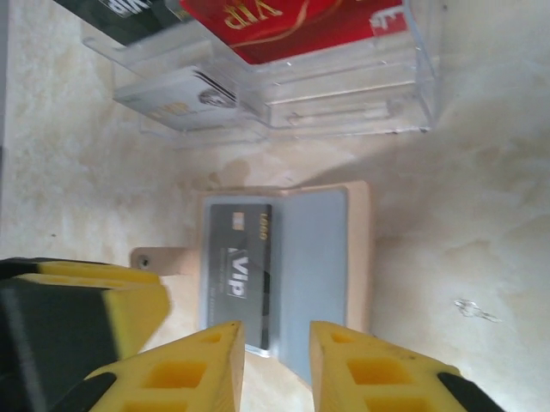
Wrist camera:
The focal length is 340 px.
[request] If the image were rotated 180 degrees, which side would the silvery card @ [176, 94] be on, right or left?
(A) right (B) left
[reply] A
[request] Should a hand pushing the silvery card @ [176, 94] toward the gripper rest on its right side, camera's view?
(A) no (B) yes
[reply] A
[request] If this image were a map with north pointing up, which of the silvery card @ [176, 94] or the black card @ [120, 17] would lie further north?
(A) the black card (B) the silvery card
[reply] A
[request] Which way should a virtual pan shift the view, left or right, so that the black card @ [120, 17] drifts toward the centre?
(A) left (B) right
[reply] A
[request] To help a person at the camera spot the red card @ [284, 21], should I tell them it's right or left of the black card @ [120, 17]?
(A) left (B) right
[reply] B
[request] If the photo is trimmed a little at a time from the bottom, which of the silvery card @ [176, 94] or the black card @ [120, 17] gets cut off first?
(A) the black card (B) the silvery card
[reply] B
